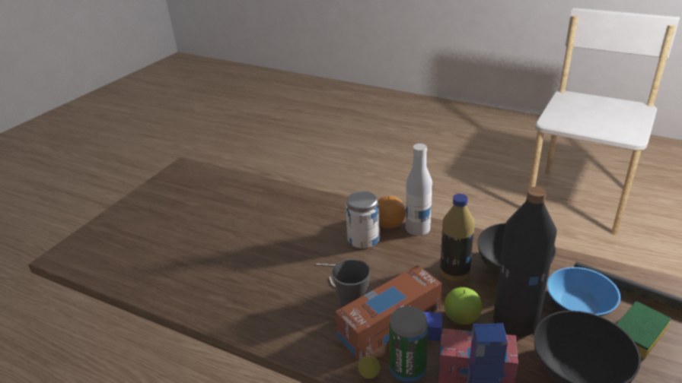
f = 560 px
Q: From the camera's viewpoint, is the jar @ <408, 343> closer in than the bottle @ <419, 194>?
a) No b) Yes
A: b
Q: Please compute the straight-line distance between the jar @ <408, 343> and the sponge @ <644, 327>.
a) 72.3 cm b) 46.6 cm
A: b
Q: Checking: how far is the sponge @ <644, 327> from my camera right now?
a) 214.7 cm b) 437.5 cm c) 105.4 cm d) 891.5 cm
A: c
Q: How far is the surface at <511, 323> from me, looking through this camera?
a) 214.4 cm b) 107.7 cm c) 849.6 cm d) 426.8 cm
A: b
